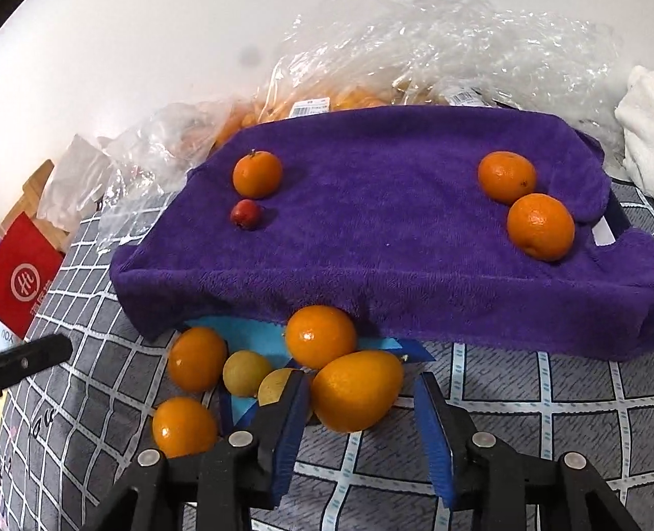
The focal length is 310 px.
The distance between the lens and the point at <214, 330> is 17 centimeters.
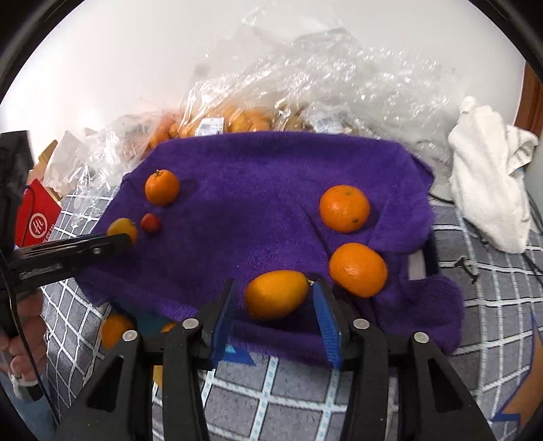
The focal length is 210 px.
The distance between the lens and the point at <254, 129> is 28 centimeters.
